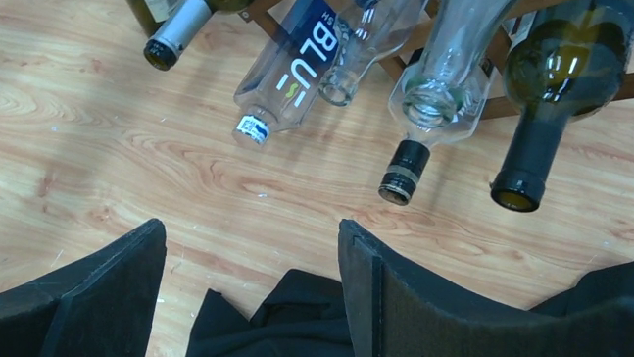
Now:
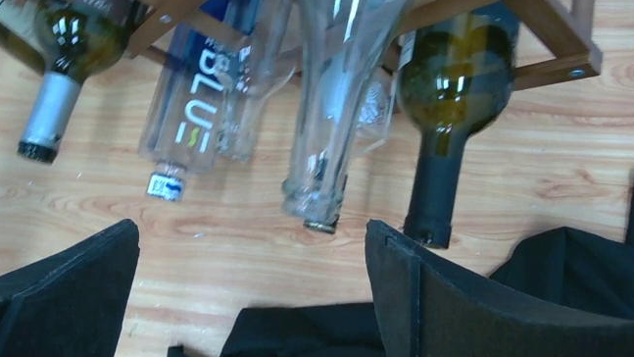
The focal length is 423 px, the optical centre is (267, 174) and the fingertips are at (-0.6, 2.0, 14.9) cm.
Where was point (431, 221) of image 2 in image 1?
[525, 174]
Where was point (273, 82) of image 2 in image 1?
[383, 49]
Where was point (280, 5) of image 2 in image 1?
out of view
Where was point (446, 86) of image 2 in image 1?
[557, 67]
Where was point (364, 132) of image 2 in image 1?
[450, 125]
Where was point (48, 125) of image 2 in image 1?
[178, 32]
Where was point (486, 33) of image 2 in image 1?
[602, 30]
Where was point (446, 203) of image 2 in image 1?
[542, 162]
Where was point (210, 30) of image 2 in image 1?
out of view
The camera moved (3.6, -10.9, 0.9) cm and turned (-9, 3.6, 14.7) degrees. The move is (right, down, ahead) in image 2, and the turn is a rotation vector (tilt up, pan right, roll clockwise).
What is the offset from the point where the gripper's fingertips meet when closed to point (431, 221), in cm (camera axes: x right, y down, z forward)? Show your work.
In image 1: (525, 174)
Lens distortion: small
With the camera's turn undone = (525, 174) rotated by (9, -3.6, -14.7) degrees = (479, 47)
Parallax in y = 47 - 221 = -174 px
Pixels from centre = 47 - 174 = -127 px
Depth = (focal length * move down - pixels from centre * move ahead) / parallax = (423 * (-10.9) - (-127) * 0.9) / (-174) = (-4610.7 - (-114.3)) / (-174) = -4496.4 / (-174) = 25.8 cm
Right of the camera = (x - centre x) * depth / focal length = (431 - 267) * 25.8 / 423 = 10.0 cm
Down from the camera = (y - centre y) * depth / focal length = (221 - 174) * 25.8 / 423 = 2.9 cm
From the fingertips = (right, down, depth) - fingertips = (10.0, 2.9, 25.8) - (-0.6, 2.0, 14.9) = (10.6, 0.9, 10.9) cm
Between the fingers? no
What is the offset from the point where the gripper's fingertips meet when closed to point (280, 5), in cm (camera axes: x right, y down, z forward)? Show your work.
In image 1: out of view, so can't triangulate
Depth by eye: about 32.7 cm
Right of the camera = (x - centre x) * depth / focal length = (280 - 267) * 32.7 / 423 = 1.0 cm
Down from the camera = (y - centre y) * depth / focal length = (5 - 174) * 32.7 / 423 = -13.1 cm
From the fingertips = (right, down, depth) - fingertips = (1.0, -13.1, 32.7) - (-0.6, 2.0, 14.9) = (1.6, -15.1, 17.8) cm
Between the fingers? no
